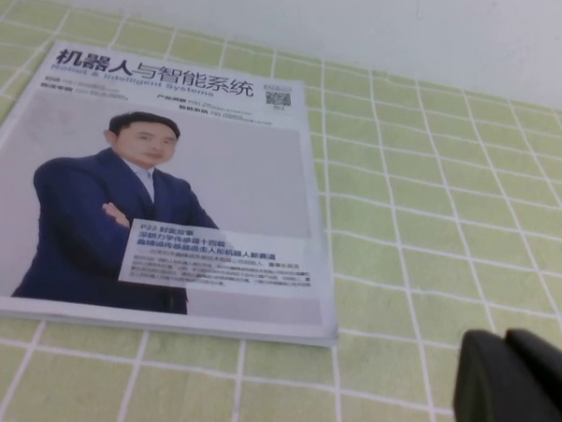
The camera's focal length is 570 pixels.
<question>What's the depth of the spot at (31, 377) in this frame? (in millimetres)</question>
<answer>about 249 mm</answer>
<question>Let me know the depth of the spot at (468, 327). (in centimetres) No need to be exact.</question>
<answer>about 33 cm</answer>
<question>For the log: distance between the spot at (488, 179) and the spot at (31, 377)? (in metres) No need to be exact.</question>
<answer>about 0.36 m</answer>
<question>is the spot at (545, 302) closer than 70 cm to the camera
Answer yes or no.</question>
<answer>yes</answer>
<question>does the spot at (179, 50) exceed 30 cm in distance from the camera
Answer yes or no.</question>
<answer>yes</answer>
